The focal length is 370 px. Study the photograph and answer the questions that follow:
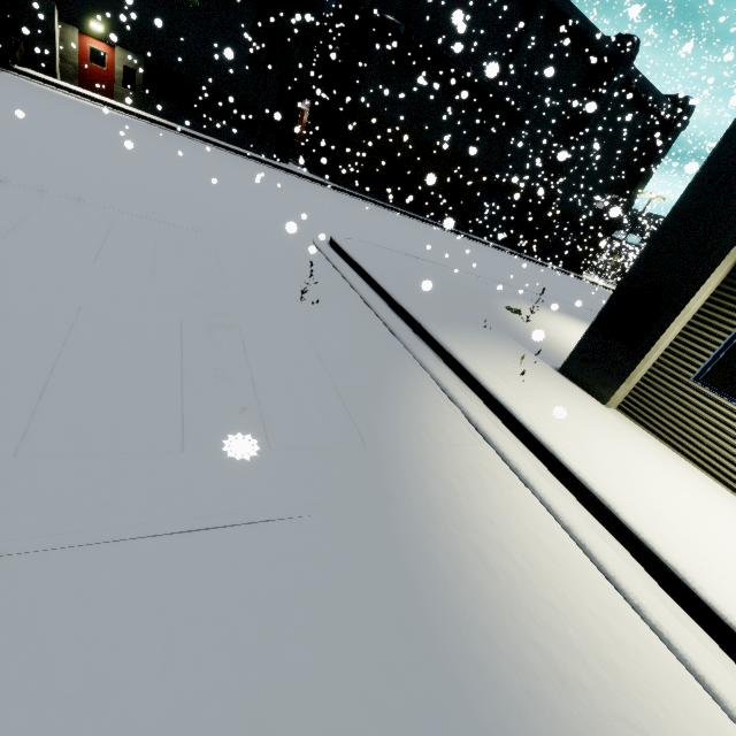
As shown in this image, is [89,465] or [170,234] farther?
[170,234]

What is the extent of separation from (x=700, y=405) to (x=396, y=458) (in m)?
4.27

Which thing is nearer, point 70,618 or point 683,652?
point 70,618

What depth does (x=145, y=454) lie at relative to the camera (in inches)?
90.6

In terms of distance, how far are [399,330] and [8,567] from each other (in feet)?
15.5

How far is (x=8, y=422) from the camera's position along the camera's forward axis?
2.16 meters

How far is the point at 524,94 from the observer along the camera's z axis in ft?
92.0

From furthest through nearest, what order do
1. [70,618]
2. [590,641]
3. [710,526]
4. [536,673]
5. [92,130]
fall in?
1. [92,130]
2. [710,526]
3. [590,641]
4. [536,673]
5. [70,618]

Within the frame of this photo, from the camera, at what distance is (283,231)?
29.1ft

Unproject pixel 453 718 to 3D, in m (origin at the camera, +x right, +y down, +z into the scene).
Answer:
(0.40, 1.62, 1.70)

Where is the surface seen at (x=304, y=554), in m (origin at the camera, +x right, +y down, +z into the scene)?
(-0.37, 1.07, 2.12)

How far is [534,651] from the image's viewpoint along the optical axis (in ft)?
6.92

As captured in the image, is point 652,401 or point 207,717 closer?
point 207,717

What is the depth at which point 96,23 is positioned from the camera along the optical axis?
17.7m

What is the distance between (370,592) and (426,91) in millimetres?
31089

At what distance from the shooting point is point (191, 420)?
2.68 m

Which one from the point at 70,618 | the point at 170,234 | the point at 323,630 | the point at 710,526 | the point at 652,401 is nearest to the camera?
the point at 70,618

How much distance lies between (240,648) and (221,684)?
14cm

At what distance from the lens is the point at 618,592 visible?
273 centimetres

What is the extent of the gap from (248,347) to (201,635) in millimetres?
2615

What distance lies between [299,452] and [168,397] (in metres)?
1.08

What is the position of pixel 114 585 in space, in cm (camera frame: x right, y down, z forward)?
(-115, 99, 167)

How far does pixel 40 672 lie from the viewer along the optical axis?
137cm
